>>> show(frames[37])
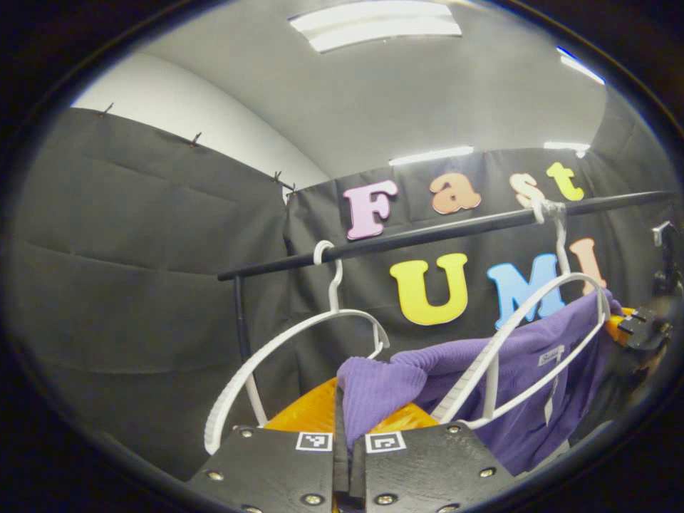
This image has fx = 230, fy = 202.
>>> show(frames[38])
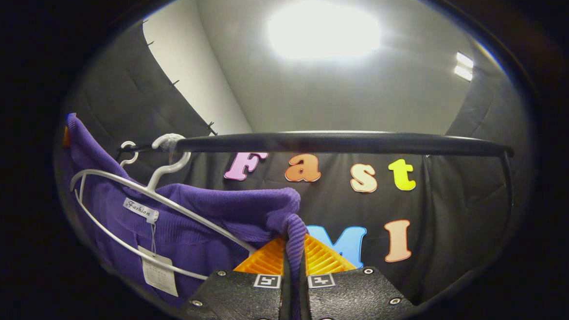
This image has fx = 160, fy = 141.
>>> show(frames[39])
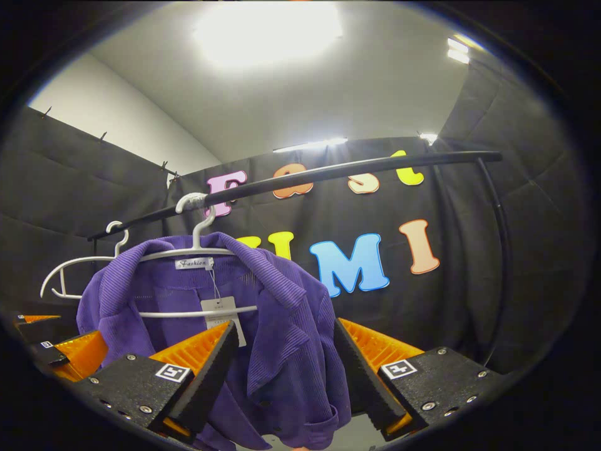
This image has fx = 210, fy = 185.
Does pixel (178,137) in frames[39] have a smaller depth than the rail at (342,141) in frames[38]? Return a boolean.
false
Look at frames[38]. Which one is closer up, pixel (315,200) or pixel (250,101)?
pixel (315,200)
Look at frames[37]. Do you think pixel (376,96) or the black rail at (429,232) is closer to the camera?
the black rail at (429,232)
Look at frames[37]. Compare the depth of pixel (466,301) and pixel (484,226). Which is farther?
pixel (466,301)
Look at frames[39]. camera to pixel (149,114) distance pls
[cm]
129.2 cm
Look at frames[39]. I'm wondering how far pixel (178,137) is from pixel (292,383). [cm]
246.8 cm
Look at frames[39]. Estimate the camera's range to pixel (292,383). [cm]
21.9 cm
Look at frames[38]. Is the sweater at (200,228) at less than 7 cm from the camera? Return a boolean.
false
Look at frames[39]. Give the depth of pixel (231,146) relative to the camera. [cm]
252.6 cm
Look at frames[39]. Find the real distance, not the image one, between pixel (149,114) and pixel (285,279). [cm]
225.3 cm
